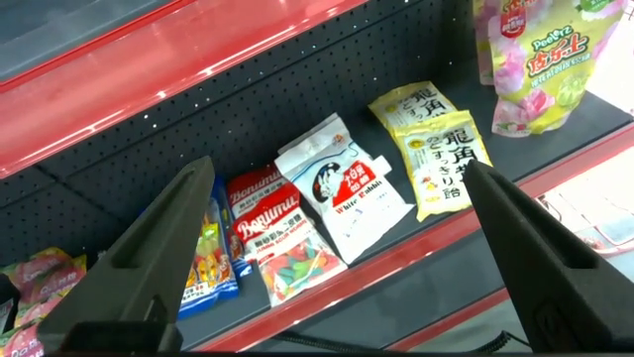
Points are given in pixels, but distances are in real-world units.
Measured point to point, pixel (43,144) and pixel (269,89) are 16.3 inches apart.
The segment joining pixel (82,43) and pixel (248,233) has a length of 15.4 inches.
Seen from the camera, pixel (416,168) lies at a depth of 20.8 inches.
